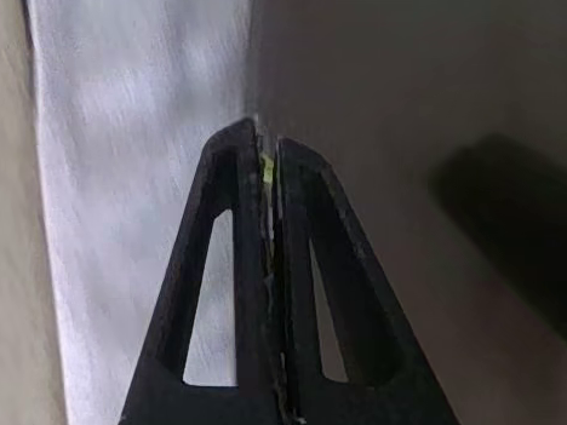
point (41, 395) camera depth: 24 centimeters
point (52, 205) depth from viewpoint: 23 centimeters
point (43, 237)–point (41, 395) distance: 5 centimeters
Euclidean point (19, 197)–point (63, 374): 6 centimeters
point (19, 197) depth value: 23 centimeters
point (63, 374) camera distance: 24 centimeters
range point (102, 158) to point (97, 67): 3 centimeters
